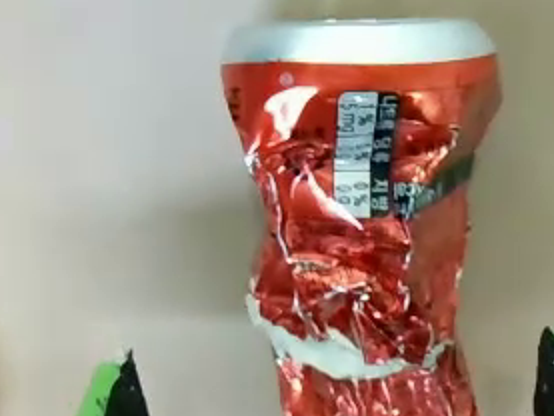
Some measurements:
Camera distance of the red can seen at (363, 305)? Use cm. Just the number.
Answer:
12.9
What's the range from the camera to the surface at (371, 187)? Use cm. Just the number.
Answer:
11.9
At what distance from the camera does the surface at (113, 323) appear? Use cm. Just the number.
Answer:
19.7
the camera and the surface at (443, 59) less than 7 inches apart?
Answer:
yes
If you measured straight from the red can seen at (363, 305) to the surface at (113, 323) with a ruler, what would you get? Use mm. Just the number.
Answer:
92
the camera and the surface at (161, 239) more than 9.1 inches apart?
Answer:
no
